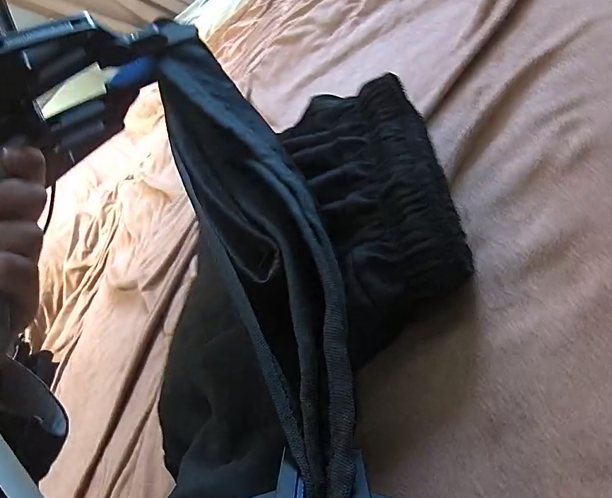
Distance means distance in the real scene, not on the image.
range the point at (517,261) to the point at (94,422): 43.6 cm
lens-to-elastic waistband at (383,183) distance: 20.8 cm
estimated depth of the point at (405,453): 16.5 cm
